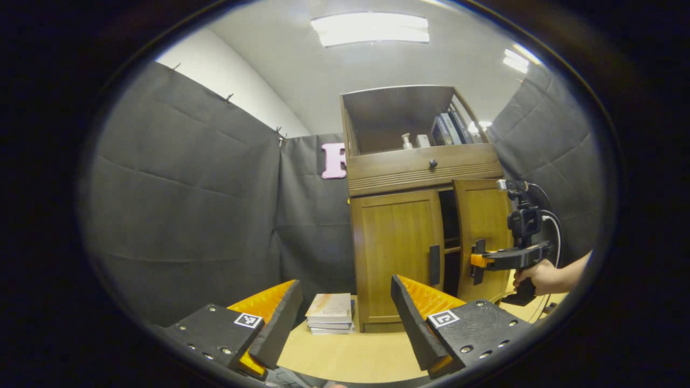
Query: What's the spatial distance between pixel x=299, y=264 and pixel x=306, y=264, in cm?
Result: 4.2 cm
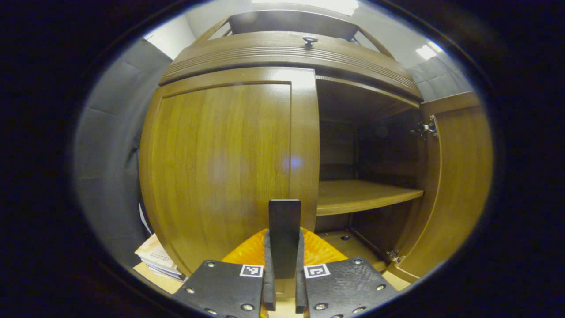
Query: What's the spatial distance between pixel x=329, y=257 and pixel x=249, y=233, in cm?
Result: 8.7 cm
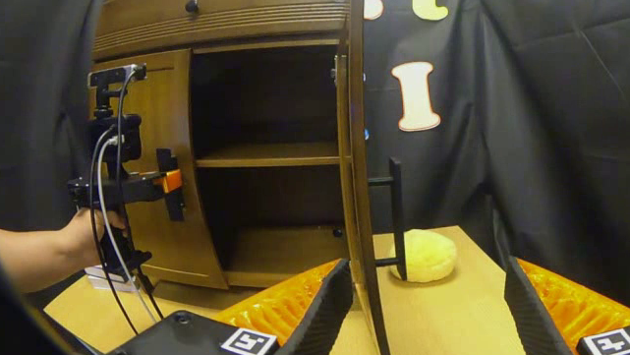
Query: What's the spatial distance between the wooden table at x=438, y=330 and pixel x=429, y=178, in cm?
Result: 85.0 cm
